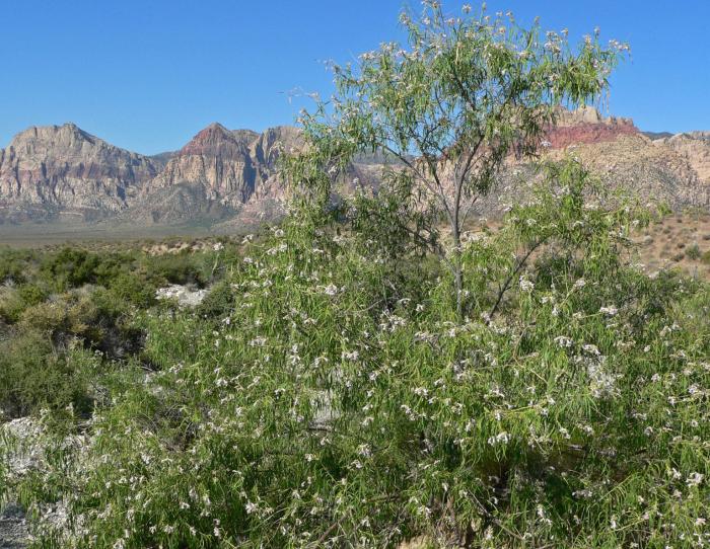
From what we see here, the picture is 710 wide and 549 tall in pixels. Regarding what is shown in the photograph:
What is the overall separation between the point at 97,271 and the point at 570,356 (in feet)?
90.4

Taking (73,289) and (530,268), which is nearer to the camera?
(530,268)

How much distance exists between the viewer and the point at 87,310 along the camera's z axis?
18609mm

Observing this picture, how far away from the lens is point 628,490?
16.9 ft

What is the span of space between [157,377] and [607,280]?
16.7ft

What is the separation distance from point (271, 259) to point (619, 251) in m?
3.32

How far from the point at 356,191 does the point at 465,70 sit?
1.99 meters

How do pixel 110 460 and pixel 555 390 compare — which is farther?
pixel 110 460

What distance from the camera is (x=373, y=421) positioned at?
5.50 metres

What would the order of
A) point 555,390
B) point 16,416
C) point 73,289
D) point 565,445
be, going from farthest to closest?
1. point 73,289
2. point 16,416
3. point 565,445
4. point 555,390

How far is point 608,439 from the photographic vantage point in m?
5.56

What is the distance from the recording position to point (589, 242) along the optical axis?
571cm

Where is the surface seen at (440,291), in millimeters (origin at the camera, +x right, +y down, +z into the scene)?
(881, 172, 6477)

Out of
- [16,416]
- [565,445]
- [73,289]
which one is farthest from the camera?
[73,289]

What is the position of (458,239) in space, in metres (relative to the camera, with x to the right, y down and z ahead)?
(1.11, -0.37, 6.74)

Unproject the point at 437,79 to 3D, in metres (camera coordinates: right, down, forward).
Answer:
(0.84, -1.99, 6.42)

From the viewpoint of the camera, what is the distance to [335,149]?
6.93m

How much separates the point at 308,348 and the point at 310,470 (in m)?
1.43

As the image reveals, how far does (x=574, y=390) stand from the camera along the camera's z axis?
4.48m

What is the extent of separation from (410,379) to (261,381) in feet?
4.29

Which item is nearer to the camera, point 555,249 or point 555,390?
point 555,390

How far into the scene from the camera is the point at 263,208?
7246mm

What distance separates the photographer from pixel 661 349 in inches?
234
